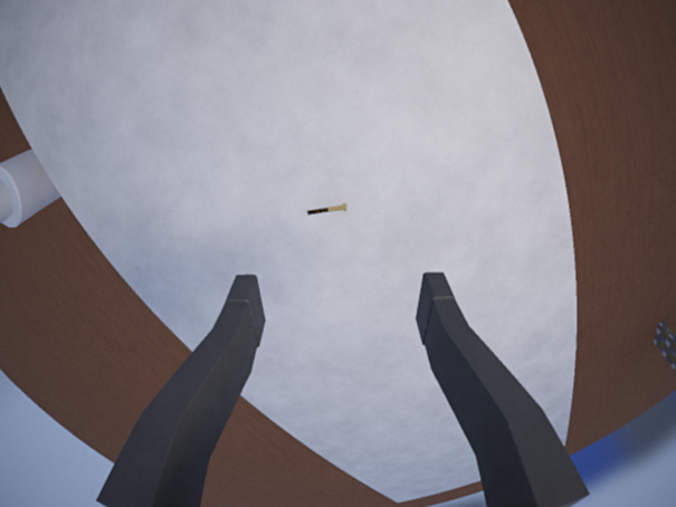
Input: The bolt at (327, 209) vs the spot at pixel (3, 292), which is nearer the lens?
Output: The bolt at (327, 209)
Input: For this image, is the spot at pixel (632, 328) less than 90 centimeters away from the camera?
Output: Nope
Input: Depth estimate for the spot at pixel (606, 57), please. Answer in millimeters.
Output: 870 millimeters
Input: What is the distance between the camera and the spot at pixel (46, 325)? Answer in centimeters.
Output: 168.1 centimeters
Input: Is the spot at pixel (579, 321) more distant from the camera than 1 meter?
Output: Yep
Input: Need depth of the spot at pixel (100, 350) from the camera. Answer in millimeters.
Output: 1757 millimeters
